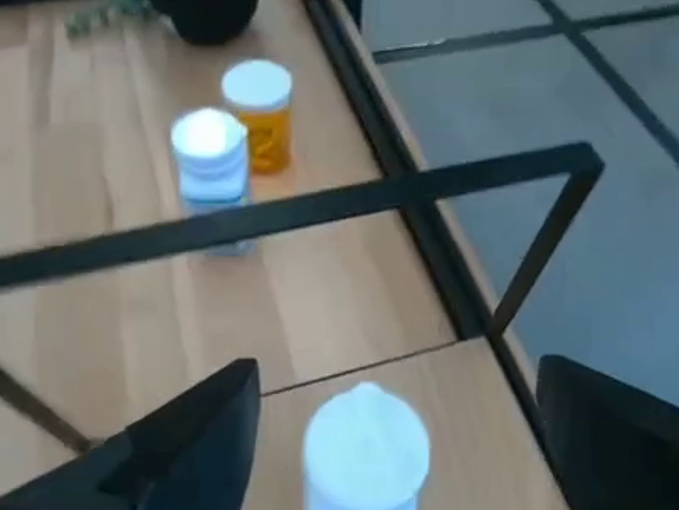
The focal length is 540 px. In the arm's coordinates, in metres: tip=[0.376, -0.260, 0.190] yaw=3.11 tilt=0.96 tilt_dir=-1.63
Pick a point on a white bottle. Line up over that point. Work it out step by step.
White bottle: at (209, 135)
Where the gripper would land: (383, 474)
Gap right in the picture ≈ -0.089 m
Gap up in the picture ≈ 0.190 m
Picture right, in the arm's axes = (cos(yaw), sin(yaw)) = (cos(3.11), sin(3.11)) = (-1.000, 0.032)
Picture up, in the arm's axes = (-sin(yaw), cos(yaw)) = (-0.032, -1.000)
Move = gap right × picture right + gap up × picture up = -0.089 × (-1.000, 0.032) + 0.190 × (-0.032, -1.000) = (0.083, -0.193) m
New position = tip + move = (0.376, -0.260) + (0.083, -0.193) = (0.459, -0.453) m
Distance to move = √(0.083² + (-0.193)²) = 0.210 m
Lined up before the move (within 0.02 m)? 0.210 ≥ 0.02, so no
